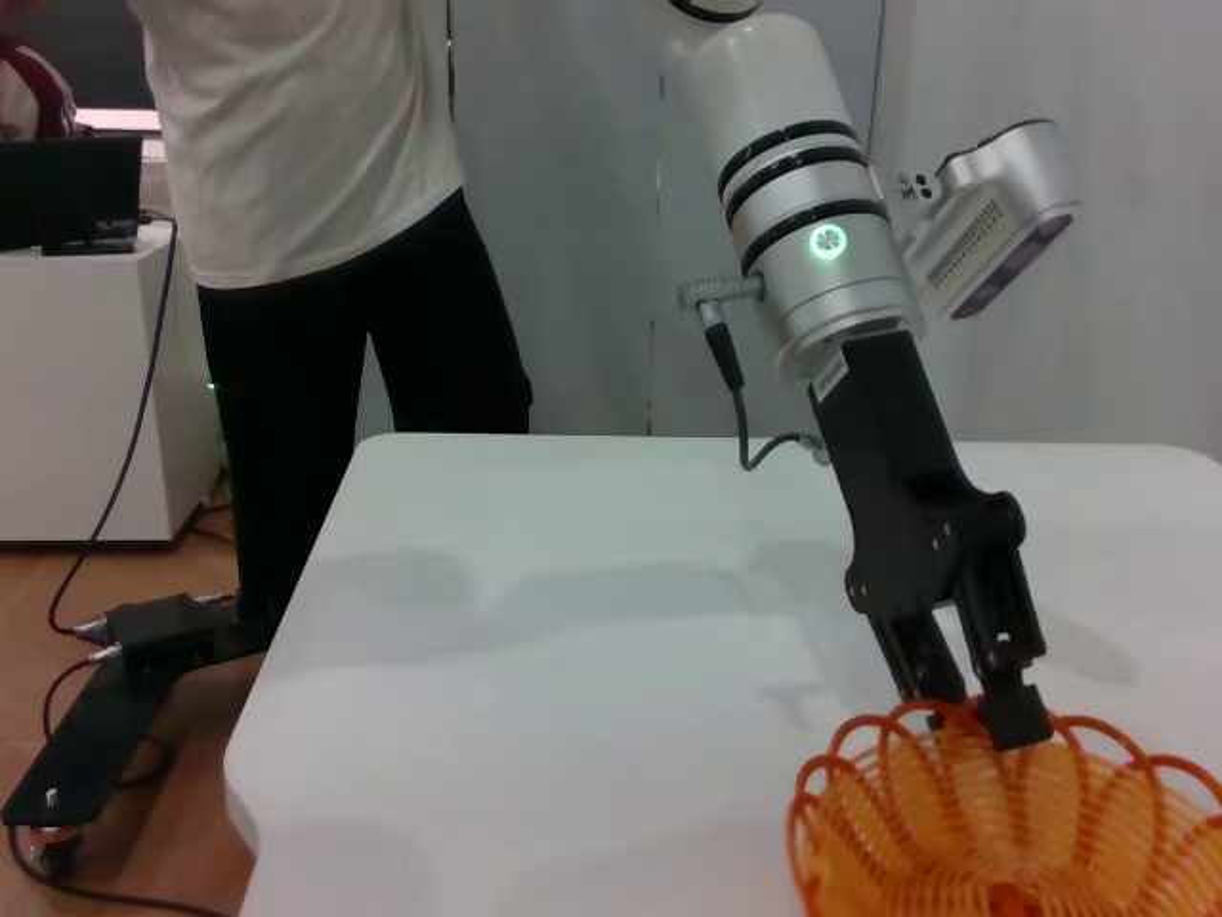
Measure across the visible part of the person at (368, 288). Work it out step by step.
Actual size ≈ 32.4 cm
Edge pixels: (201, 320), (492, 265)
Size in pixels = √((492 − 201)² + (320 − 265)²) = 296 px
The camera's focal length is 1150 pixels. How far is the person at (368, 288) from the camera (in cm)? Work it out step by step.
Depth = focal length × actual size ÷ size in pixels = 1150 × 32.4 ÷ 296 = 125.9 cm
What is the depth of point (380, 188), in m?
1.205
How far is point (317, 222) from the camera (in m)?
1.183
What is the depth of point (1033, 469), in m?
0.786
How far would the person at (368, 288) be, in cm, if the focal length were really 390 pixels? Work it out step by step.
Depth = focal length × actual size ÷ size in pixels = 390 × 32.4 ÷ 296 = 42.7 cm
